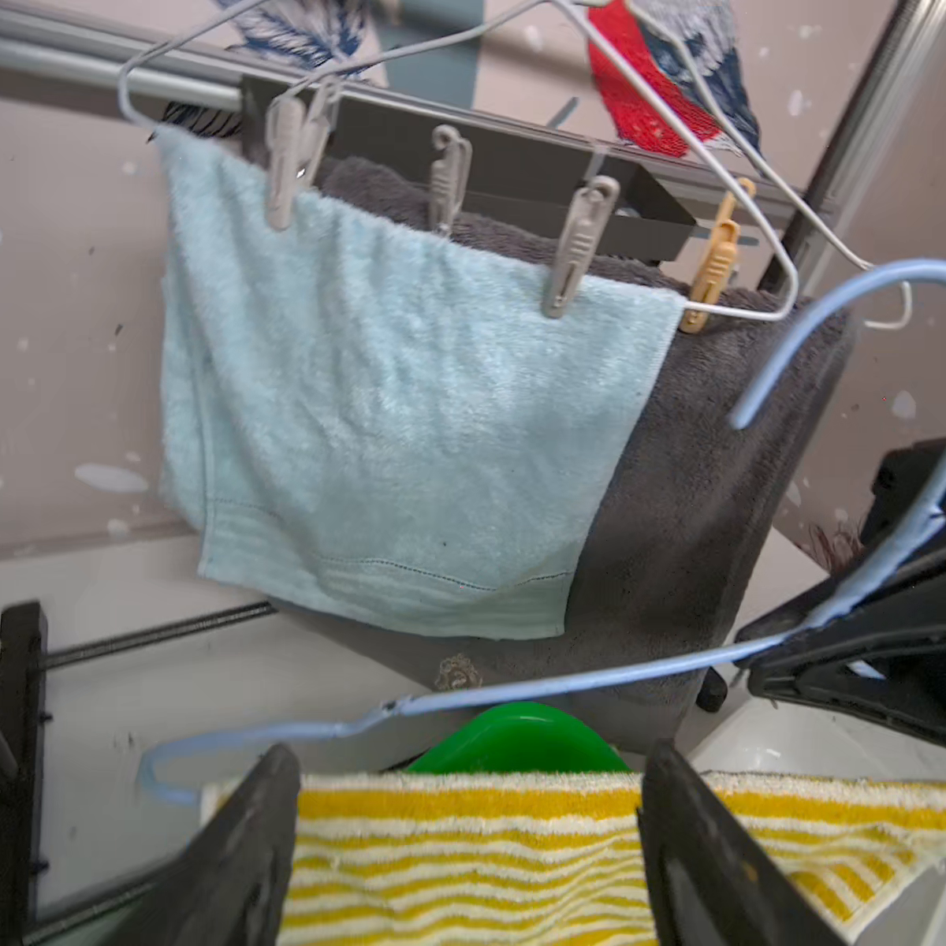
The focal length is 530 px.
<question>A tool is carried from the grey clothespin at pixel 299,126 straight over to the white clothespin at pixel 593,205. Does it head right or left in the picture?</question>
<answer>right</answer>
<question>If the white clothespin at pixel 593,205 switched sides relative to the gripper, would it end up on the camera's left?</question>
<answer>yes</answer>
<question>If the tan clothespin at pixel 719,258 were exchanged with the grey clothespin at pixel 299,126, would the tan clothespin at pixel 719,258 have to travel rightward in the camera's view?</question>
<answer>no</answer>
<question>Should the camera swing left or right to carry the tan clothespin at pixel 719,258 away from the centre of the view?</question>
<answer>left</answer>
